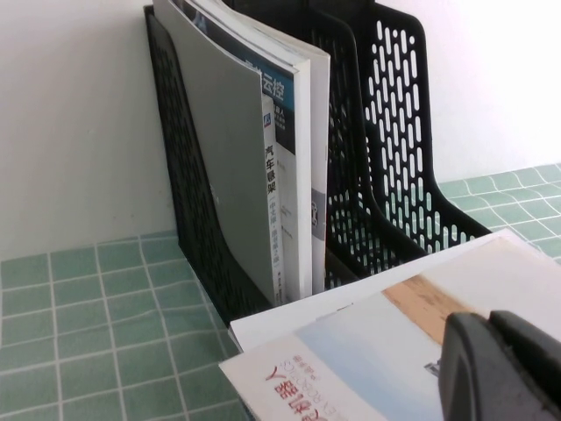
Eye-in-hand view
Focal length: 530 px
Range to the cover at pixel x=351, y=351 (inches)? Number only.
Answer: 13.3
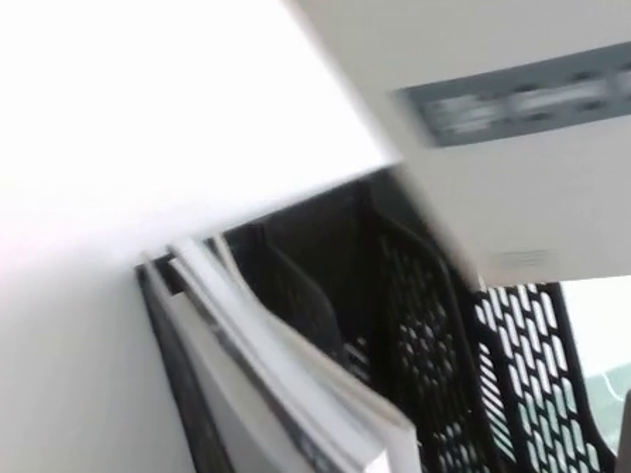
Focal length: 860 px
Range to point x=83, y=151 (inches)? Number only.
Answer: 20.2
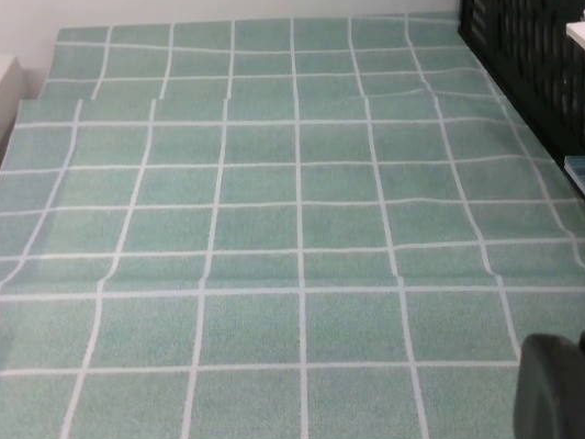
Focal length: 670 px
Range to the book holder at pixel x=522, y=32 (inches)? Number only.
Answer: 17.0
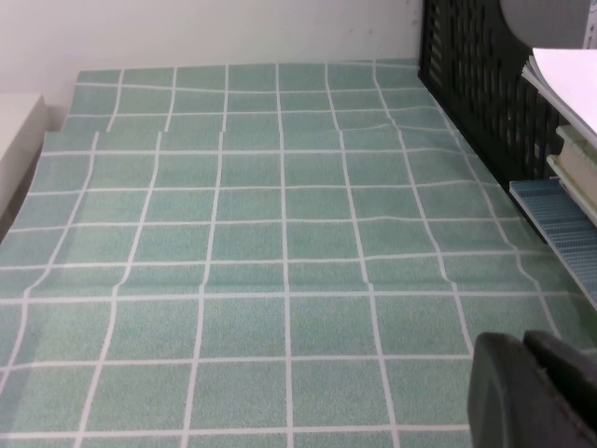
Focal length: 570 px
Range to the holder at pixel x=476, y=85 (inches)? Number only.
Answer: 17.2
